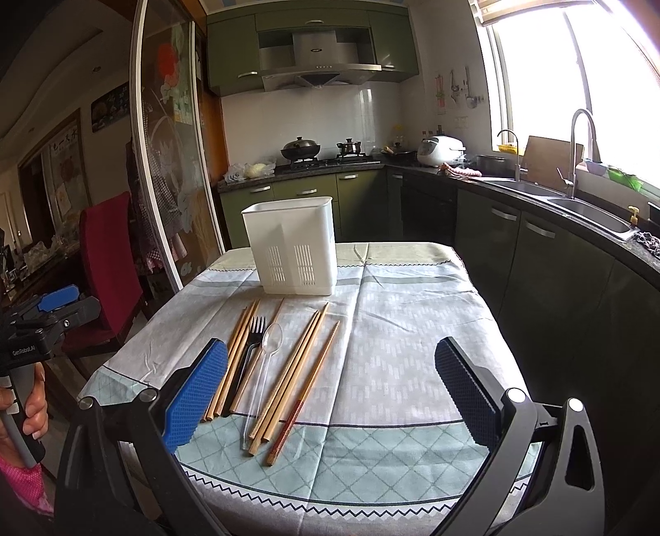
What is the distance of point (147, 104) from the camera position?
26.38 inches

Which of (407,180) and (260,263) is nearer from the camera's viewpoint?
(260,263)

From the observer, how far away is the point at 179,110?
101.3 centimetres

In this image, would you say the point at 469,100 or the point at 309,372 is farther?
the point at 469,100

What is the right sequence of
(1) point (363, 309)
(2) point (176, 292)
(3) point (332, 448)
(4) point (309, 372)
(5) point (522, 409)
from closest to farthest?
(5) point (522, 409), (3) point (332, 448), (4) point (309, 372), (1) point (363, 309), (2) point (176, 292)

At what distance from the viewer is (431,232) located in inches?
53.57

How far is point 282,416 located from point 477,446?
7.97 inches

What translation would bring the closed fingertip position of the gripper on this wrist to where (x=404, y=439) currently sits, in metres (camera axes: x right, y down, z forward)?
(0.073, 0.123, 0.067)

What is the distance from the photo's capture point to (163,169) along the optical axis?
88.7 cm

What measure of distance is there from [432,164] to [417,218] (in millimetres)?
380

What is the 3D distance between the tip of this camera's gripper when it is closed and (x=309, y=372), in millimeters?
183

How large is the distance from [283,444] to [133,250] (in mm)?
1617

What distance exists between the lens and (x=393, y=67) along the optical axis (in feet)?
5.07

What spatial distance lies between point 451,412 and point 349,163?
6.103 ft

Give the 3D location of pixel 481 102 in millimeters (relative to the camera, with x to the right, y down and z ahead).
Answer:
(1035, -1144, 1189)

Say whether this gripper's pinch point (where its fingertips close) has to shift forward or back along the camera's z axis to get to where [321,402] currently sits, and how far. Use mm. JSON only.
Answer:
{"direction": "forward", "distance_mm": 120}

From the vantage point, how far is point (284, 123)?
200.3 centimetres

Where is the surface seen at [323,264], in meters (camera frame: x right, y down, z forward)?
(-0.006, -0.012, 0.405)

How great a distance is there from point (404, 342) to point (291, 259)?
219 mm

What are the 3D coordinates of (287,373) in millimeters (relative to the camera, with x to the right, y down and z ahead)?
(-48, 122, 286)

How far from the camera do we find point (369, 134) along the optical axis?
216.5 cm

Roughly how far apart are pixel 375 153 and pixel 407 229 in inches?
38.45

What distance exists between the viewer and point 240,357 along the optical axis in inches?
12.53

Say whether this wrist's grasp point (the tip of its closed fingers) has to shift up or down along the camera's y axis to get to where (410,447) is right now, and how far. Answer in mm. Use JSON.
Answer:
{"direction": "down", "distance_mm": 127}

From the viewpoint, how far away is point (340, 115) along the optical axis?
2047mm

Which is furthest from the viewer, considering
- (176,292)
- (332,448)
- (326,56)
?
(326,56)

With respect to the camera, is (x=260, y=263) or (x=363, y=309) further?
(x=260, y=263)
